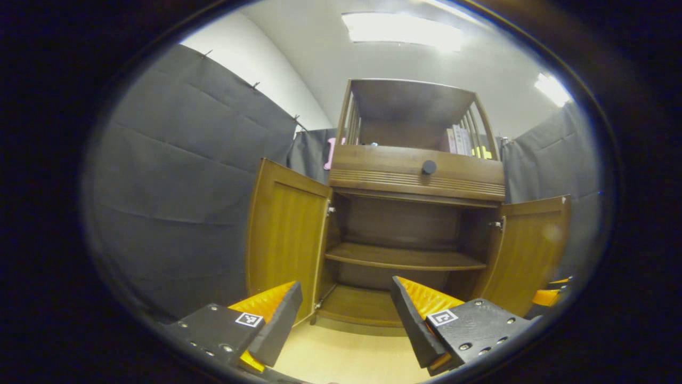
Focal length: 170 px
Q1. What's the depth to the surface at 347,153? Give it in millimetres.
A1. 316 millimetres

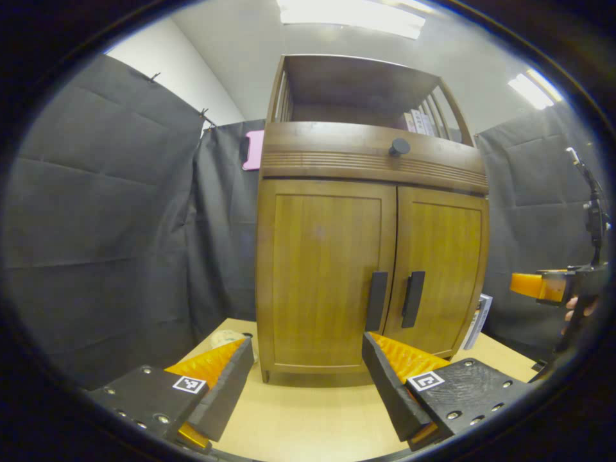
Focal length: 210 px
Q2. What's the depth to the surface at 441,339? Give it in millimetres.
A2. 416 millimetres

